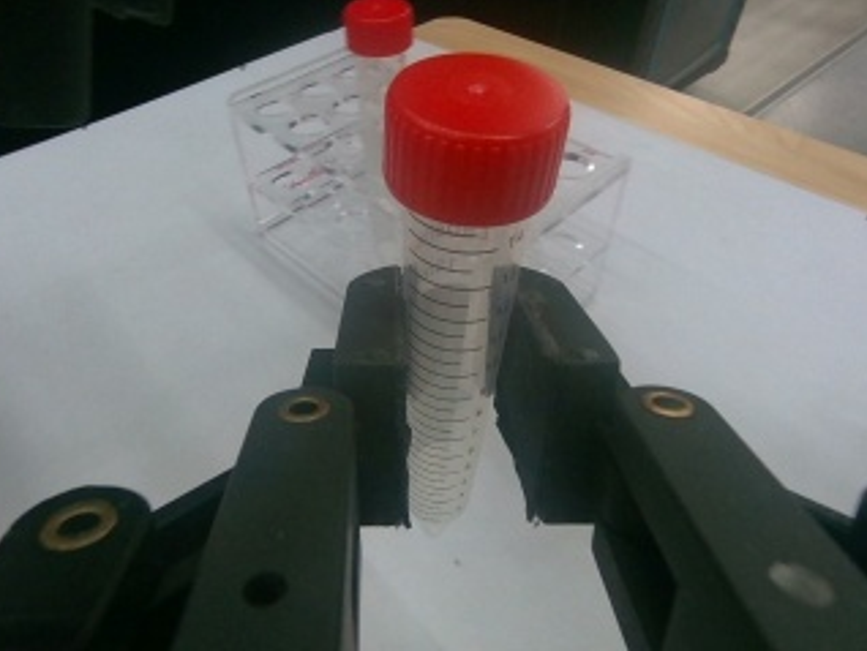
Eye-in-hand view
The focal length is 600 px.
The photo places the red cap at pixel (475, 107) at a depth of 6 cm.
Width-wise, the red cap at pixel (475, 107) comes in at 2 cm.
